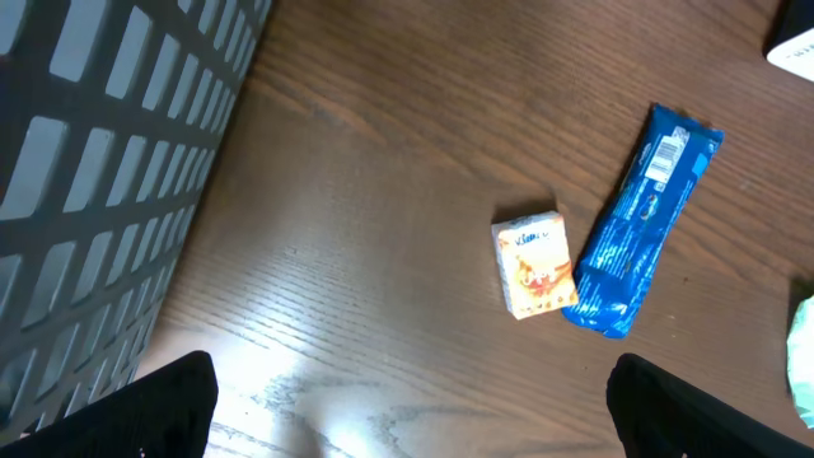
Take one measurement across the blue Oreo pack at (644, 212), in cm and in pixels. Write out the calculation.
True size ≈ 18.5 cm
Edges: (588, 327), (690, 119)
Apparent size = sqrt((690 - 588)^2 + (327 - 119)^2) = 232 px
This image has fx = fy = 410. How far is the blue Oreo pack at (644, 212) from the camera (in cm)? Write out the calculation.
Depth = focal length * true size / apparent size = 410 * 18.5 / 232 = 32.7 cm
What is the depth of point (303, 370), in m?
0.330
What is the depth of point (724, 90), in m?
0.353
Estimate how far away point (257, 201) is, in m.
0.312
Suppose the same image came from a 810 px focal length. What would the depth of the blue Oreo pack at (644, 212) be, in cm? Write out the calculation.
Depth = focal length * true size / apparent size = 810 * 18.5 / 232 = 64.6 cm
